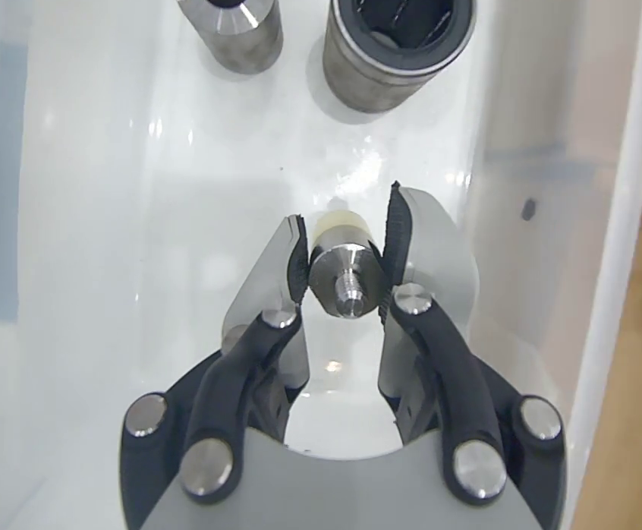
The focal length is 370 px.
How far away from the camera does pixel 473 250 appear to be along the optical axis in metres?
0.194

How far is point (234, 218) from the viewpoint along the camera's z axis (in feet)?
0.641

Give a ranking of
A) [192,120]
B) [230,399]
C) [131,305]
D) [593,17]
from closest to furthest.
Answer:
[230,399]
[593,17]
[192,120]
[131,305]

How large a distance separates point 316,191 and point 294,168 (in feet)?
0.056

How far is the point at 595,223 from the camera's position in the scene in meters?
0.108

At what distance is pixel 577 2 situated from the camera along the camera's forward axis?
0.381 ft

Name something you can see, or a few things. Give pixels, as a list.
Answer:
- small threaded metal stud (341, 280)

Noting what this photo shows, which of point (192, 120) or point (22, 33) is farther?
point (192, 120)

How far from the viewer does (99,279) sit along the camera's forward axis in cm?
19.0

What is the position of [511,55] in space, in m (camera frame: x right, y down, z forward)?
(0.096, -0.106, 0.163)

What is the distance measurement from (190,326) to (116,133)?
10.5 cm

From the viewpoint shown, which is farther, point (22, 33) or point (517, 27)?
point (517, 27)

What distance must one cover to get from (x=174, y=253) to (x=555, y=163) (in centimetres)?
18.5

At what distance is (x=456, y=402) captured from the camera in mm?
69

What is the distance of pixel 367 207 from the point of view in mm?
195

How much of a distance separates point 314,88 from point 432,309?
14.2 centimetres

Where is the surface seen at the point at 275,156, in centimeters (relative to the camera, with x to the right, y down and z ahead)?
(-2.5, -5.6, 18.8)

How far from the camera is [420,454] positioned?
64mm
